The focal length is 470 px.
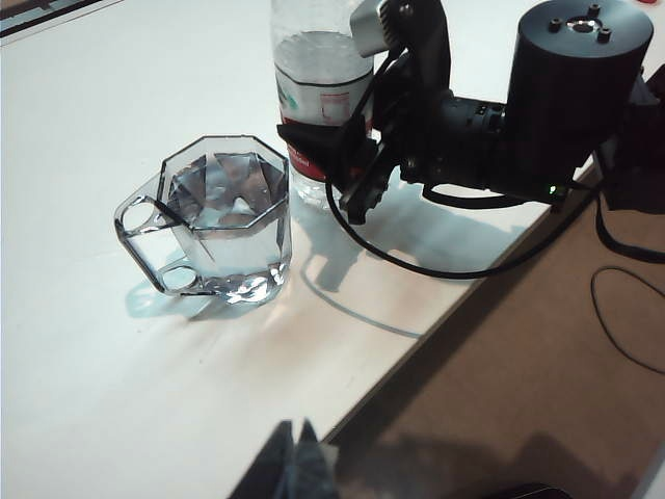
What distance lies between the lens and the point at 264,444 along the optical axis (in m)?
0.291

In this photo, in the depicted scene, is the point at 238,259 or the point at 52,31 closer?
the point at 238,259

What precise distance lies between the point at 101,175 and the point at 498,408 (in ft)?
3.346

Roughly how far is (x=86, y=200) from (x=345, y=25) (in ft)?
0.871

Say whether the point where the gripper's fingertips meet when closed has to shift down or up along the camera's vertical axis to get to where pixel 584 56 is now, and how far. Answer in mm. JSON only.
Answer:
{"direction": "up", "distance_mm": 125}

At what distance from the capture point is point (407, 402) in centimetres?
112.4

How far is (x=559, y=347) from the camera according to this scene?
1.228 meters

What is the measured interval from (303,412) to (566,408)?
3.419 ft

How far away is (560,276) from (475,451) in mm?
578

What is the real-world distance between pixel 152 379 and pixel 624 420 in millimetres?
1188

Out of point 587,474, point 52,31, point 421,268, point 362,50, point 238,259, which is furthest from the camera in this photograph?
point 587,474

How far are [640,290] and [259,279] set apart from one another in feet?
4.481

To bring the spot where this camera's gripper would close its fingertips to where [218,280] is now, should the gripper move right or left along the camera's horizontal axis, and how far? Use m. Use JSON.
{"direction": "left", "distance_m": 0.074}

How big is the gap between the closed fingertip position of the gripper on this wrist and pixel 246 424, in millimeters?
225

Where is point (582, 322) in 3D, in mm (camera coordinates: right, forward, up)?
(647, 1273, -193)

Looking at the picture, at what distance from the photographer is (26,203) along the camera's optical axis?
1.304ft

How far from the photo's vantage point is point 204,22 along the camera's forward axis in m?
0.567

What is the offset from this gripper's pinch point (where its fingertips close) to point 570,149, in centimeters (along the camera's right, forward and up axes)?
(13.1, 15.7, 9.2)

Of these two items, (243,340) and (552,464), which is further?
(552,464)

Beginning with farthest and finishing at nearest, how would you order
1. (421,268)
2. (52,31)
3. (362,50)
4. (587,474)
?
(587,474) > (52,31) > (421,268) > (362,50)

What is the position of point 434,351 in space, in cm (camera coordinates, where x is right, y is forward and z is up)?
(23.8, 120.2, -25.8)

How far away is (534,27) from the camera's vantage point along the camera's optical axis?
0.747 ft

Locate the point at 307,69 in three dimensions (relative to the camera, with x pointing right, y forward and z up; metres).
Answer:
(-0.021, 0.293, 0.112)

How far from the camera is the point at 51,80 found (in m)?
0.491

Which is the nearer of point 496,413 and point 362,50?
point 362,50

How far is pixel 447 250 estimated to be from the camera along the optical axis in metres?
0.387

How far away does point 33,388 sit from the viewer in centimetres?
30.9
